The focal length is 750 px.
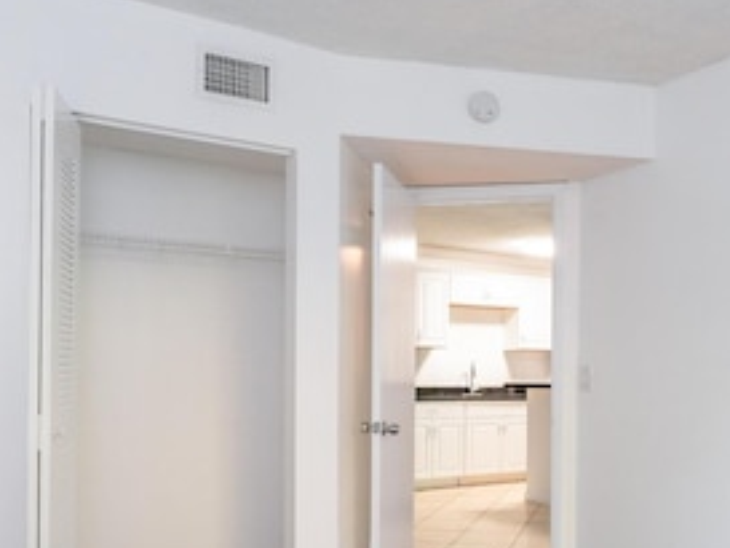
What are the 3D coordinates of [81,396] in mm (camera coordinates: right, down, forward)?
(-1131, 525, 3268)

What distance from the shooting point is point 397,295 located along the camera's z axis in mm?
3459

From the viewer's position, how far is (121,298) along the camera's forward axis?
11.1ft

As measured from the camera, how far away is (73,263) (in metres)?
2.67

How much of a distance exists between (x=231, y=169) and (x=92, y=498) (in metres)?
1.53

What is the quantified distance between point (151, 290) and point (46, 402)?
1.17m

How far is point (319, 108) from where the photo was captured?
10.4 feet

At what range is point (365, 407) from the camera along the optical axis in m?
3.42

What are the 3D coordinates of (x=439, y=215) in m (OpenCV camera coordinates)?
(0.59, -0.42, 5.76)

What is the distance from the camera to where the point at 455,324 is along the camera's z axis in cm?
793

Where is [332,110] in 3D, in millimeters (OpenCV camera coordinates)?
(-101, -625, 3187)

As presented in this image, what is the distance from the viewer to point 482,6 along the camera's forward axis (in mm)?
2789

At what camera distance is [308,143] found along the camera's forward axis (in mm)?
3128

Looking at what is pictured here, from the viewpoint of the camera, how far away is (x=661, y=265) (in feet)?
10.8

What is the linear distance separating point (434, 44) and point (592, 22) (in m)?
0.62

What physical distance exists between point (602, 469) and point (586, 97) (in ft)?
5.70

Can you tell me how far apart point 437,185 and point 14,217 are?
1.98m

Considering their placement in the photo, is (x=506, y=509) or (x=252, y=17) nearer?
(x=252, y=17)

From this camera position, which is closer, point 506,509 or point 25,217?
point 25,217

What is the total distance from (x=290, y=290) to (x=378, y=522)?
1.03 metres

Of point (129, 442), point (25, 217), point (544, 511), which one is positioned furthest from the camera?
point (544, 511)

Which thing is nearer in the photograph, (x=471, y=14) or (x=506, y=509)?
(x=471, y=14)

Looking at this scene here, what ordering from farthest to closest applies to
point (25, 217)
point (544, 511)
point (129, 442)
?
point (544, 511)
point (129, 442)
point (25, 217)
